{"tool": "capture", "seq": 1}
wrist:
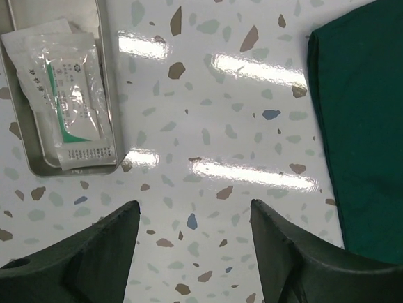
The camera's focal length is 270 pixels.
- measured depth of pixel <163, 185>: 308mm
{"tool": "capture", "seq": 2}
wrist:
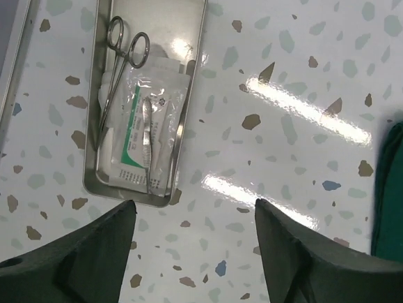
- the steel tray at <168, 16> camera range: 248mm
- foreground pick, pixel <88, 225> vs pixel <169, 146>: Pixel <88, 225>
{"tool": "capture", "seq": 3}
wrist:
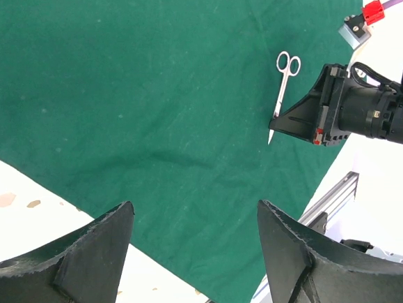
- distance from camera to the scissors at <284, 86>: 409mm
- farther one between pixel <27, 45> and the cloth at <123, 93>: The cloth at <123, 93>
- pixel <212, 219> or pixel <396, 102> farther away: Pixel <212, 219>
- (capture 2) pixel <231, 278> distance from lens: 312mm
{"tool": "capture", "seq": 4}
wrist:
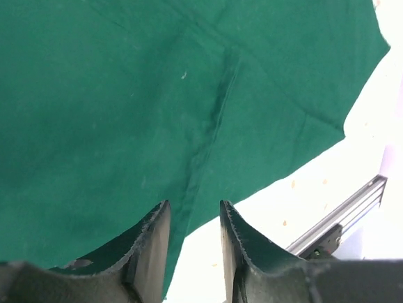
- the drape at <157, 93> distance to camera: 230mm
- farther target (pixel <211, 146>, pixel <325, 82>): Pixel <325, 82>
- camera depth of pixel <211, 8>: 232mm
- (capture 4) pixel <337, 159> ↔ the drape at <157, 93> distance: 371mm
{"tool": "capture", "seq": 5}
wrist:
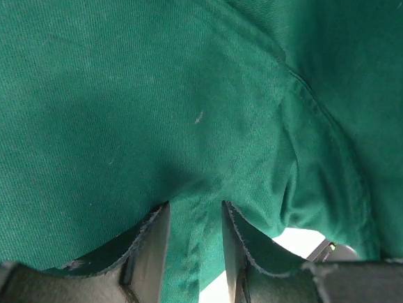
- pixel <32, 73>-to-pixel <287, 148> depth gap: 85mm
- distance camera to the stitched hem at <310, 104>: 176mm
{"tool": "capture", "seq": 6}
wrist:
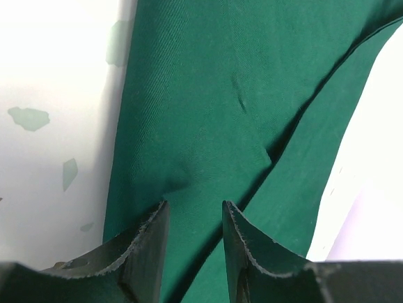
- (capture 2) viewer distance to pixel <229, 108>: 265mm
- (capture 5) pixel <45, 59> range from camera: 101mm
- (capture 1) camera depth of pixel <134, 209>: 139mm
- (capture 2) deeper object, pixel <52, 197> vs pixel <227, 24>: Pixel <52, 197>
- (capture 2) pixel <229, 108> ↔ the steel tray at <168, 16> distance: 99mm
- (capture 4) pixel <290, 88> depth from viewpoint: 326mm
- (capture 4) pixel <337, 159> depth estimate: 469mm
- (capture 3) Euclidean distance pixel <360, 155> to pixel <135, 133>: 702mm
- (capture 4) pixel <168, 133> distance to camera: 249mm
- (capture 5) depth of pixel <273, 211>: 186mm
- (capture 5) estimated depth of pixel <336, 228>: 201mm
